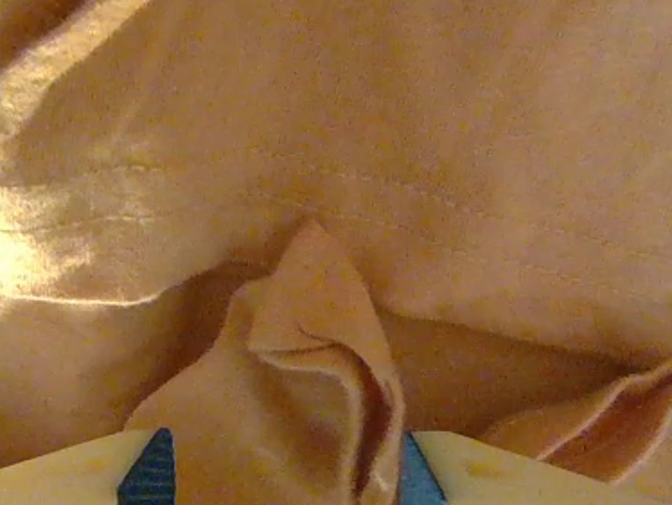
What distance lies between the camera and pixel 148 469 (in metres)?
0.09

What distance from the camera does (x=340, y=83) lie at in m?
0.10

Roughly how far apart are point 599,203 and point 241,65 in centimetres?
6.6

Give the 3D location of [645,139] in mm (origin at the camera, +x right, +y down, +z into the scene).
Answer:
(50, -18, 117)

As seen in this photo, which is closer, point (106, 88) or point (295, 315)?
point (106, 88)

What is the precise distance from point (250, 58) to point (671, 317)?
0.09 meters

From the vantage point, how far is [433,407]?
5.05 inches

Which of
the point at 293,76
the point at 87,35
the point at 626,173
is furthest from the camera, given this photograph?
the point at 626,173

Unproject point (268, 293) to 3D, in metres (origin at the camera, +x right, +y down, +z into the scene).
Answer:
(-0.010, 0.006, 0.106)

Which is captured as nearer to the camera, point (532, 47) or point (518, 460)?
point (518, 460)

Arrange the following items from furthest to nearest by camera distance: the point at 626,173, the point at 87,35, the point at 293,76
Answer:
the point at 626,173
the point at 293,76
the point at 87,35

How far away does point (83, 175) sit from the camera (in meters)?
0.08

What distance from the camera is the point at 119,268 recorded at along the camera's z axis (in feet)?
0.30

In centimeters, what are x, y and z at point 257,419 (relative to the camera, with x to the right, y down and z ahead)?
(-1.3, 2.6, 11.3)

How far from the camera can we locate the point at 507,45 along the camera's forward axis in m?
0.11

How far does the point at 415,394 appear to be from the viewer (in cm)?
12.7

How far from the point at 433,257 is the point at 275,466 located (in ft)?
0.14

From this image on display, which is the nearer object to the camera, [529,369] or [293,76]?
[293,76]

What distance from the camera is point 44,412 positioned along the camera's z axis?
0.12 metres

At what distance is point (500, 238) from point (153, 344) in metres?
0.06

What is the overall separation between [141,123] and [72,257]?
0.02m

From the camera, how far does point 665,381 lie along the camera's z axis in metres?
0.13
